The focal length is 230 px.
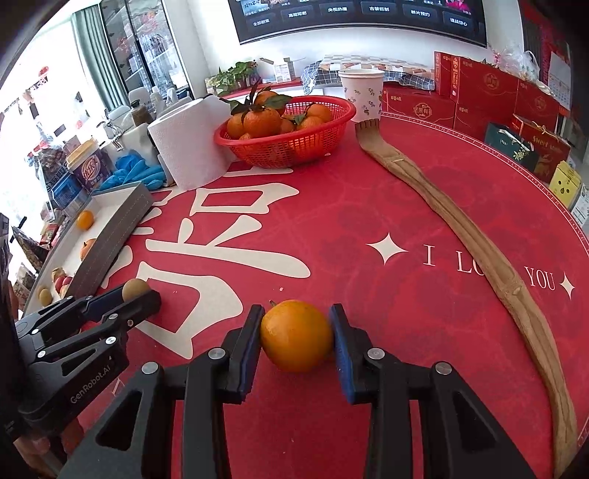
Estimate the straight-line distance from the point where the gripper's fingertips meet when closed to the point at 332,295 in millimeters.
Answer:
25

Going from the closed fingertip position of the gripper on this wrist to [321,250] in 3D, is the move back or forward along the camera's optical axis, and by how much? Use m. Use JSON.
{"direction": "forward", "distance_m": 0.032}

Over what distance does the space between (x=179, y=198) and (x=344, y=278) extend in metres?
0.223

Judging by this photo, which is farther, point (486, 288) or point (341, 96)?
point (341, 96)

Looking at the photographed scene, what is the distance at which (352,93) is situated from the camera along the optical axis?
0.264 meters

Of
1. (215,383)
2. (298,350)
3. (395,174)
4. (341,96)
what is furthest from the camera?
(341,96)

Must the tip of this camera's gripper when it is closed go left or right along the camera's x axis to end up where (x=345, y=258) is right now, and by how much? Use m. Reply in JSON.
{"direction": "right", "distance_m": 0.032}

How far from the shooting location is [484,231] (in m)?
0.142

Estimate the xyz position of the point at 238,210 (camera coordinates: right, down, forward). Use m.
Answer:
(-0.055, -0.039, 0.208)

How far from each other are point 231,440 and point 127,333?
123 millimetres

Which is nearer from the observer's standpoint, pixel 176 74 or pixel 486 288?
pixel 486 288

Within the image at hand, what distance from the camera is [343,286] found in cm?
14.0

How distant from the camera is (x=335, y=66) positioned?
1.048 metres

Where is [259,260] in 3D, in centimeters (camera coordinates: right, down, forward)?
(-2.8, 0.6, 16.6)

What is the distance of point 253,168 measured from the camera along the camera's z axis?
0.256 metres

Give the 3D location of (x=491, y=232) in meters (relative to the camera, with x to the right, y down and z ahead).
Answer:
(0.166, -0.017, 0.140)

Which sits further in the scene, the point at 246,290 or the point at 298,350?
the point at 246,290

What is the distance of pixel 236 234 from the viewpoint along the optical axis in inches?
7.38

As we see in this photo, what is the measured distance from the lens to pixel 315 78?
1.103 metres

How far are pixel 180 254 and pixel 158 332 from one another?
74 millimetres

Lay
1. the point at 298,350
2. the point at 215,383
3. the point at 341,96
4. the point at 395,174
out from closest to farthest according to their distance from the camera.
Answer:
the point at 215,383, the point at 298,350, the point at 395,174, the point at 341,96

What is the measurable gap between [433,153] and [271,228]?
21.5 cm

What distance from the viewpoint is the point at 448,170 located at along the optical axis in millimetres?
198

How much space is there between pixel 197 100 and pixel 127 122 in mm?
154

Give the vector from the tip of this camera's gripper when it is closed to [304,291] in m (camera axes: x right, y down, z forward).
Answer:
(0.004, -0.012, 0.014)

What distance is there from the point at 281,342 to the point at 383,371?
0.045 meters

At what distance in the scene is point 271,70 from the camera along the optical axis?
1343 millimetres
